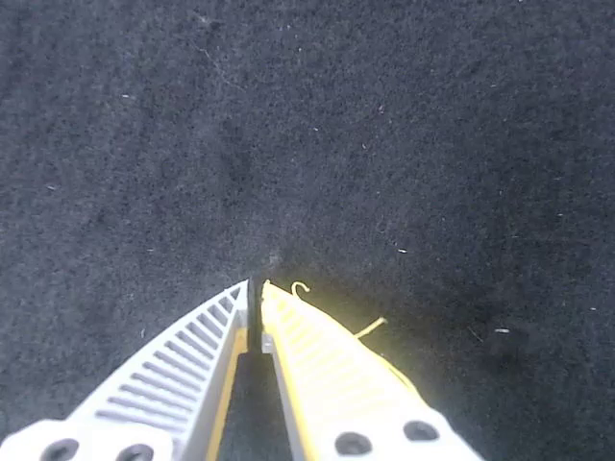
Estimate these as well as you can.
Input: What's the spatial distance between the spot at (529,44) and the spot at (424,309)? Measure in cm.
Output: 9.2 cm.
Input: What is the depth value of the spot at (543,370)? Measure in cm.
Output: 13.7 cm.
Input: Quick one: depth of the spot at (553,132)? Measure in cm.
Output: 14.1 cm.
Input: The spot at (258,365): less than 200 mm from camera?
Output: Yes.
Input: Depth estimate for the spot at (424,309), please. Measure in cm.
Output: 13.5 cm.
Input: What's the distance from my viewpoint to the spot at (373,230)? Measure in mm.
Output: 135 mm.
